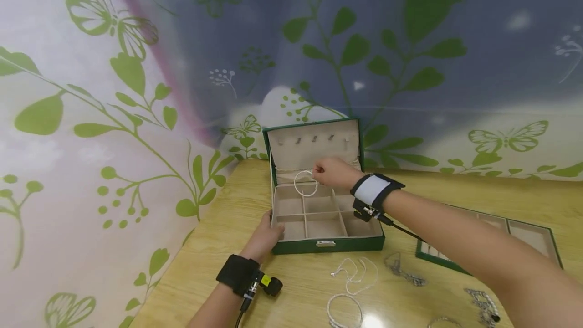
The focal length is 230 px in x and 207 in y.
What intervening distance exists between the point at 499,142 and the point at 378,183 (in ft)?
1.036

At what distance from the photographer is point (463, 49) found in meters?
0.379

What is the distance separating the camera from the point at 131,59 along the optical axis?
42.9 cm

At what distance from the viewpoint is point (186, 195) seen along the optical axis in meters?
0.528

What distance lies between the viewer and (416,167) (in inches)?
23.39

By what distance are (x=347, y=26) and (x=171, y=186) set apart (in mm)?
483

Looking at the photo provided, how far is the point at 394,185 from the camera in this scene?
362 millimetres

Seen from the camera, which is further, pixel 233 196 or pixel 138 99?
pixel 233 196

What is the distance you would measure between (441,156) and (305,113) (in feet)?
1.120

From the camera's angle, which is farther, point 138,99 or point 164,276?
point 164,276

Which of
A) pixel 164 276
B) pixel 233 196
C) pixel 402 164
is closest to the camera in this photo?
pixel 164 276

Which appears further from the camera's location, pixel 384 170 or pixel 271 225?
pixel 384 170

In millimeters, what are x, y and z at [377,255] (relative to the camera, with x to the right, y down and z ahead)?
(175, 207, 466)

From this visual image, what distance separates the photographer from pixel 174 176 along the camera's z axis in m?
0.496

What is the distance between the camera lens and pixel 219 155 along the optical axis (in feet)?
2.099

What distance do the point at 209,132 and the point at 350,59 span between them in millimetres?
416

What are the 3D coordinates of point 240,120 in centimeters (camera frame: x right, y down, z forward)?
(-13.9, -13.1, 62.3)

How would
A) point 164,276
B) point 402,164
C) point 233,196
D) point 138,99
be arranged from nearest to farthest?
point 138,99
point 164,276
point 402,164
point 233,196

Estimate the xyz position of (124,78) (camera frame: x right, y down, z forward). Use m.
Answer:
(-0.309, -0.177, 0.423)

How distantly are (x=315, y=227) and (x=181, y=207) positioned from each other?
0.305 metres

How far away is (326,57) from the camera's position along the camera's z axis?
45.1 centimetres

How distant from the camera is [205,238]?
1.835 feet

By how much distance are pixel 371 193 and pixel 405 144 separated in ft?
0.878
